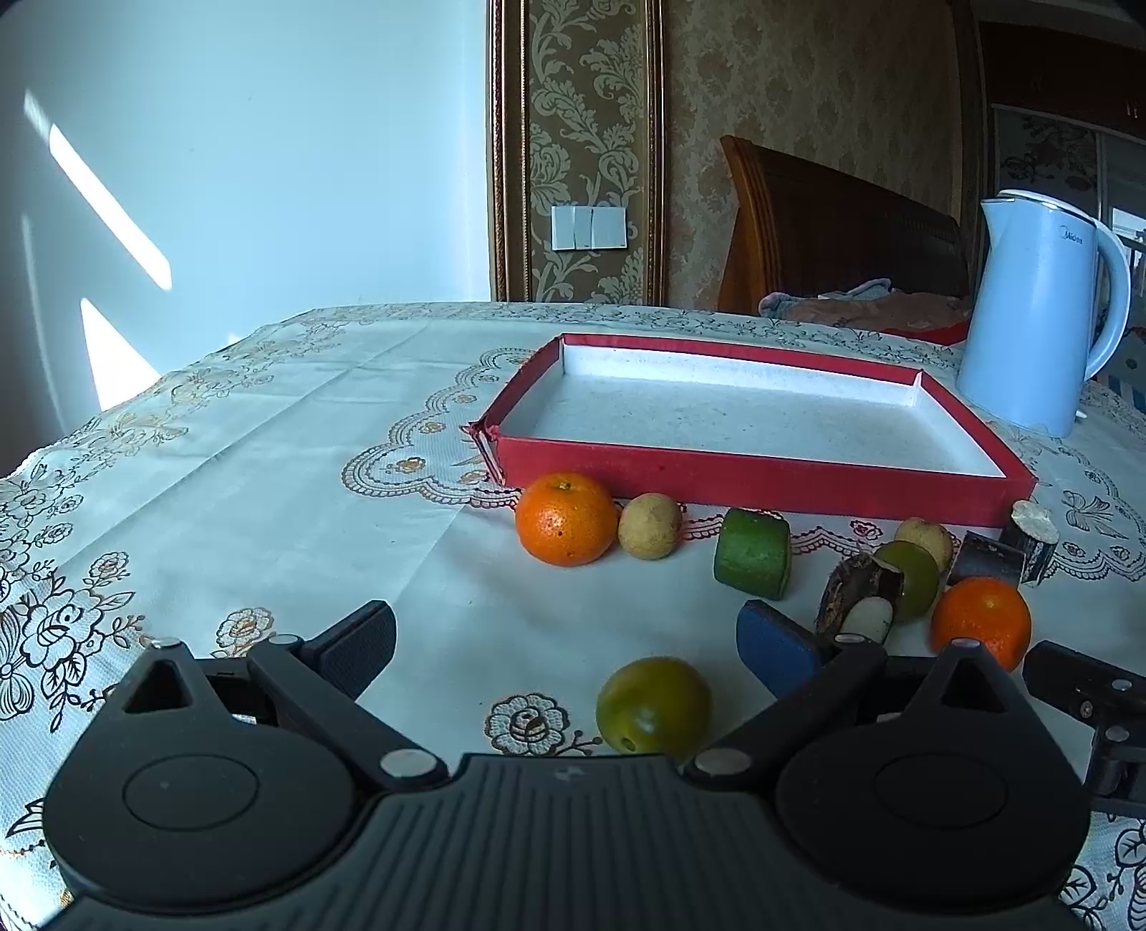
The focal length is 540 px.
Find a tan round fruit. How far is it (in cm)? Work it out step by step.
Location: (647, 528)
Endpoints: (641, 559), (660, 494)
Span in pixels = sqrt((660 - 641)**2 + (559 - 494)**2) = 68 px
Actual span ~ 2.9 cm
Depth = focal length * actual span / span in pixels = 540 * 2.9 / 68 = 23.0 cm
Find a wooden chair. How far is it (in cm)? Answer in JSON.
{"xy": [822, 228], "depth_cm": 128.6}
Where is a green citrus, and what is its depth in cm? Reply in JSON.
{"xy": [654, 706], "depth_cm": 13.4}
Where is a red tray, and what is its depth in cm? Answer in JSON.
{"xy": [753, 477], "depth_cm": 25.0}
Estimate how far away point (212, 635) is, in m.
0.175
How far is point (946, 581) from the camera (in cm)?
20.1
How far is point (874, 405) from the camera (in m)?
0.387
